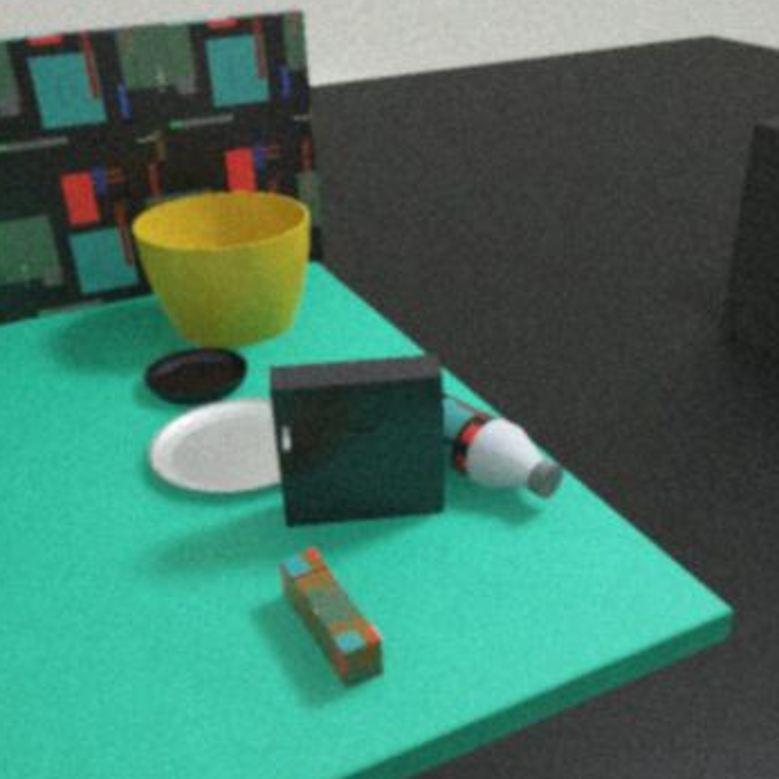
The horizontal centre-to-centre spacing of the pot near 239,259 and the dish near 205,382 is 154 mm.
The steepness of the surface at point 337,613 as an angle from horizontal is 0 deg.
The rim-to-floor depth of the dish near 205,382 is 13 mm.
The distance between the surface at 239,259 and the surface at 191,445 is 219 mm.
